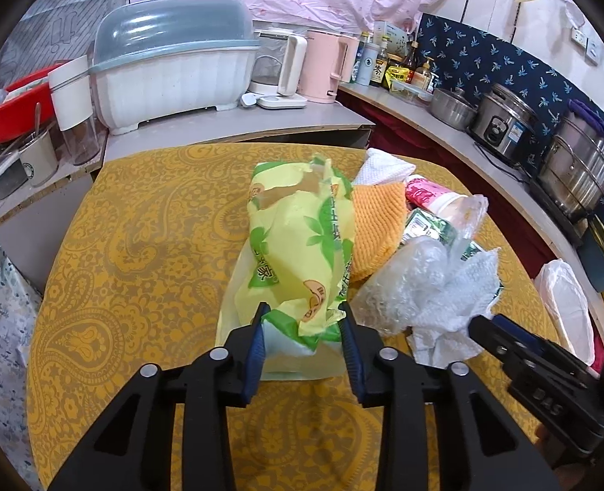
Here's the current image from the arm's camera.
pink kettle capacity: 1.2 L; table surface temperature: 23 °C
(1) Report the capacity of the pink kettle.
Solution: 1.2 L
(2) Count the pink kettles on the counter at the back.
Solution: One
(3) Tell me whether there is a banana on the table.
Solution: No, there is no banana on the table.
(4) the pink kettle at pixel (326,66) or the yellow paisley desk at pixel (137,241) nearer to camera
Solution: That would be the yellow paisley desk.
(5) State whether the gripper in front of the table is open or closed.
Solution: The gripper is open.
